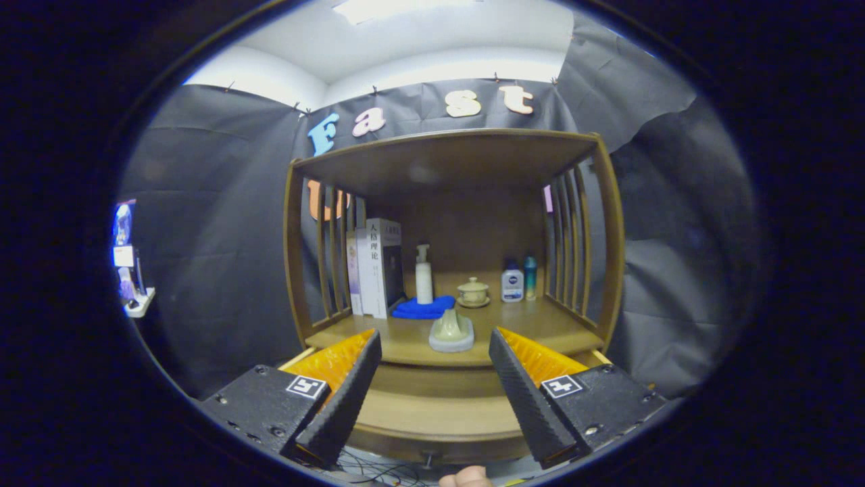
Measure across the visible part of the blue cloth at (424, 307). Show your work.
Actual size ≈ 14.6 cm
Endpoints: (393, 310), (453, 306)
Size in pixels = √((453 − 393)² + (310 − 306)²) = 60 px
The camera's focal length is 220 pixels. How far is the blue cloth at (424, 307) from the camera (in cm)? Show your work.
Depth = focal length × actual size ÷ size in pixels = 220 × 14.6 ÷ 60 = 53.5 cm
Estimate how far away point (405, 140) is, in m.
0.306
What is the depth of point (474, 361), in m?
0.277
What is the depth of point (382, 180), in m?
0.486
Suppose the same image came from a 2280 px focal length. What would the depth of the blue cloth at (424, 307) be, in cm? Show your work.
Depth = focal length × actual size ÷ size in pixels = 2280 × 14.6 ÷ 60 = 554.8 cm
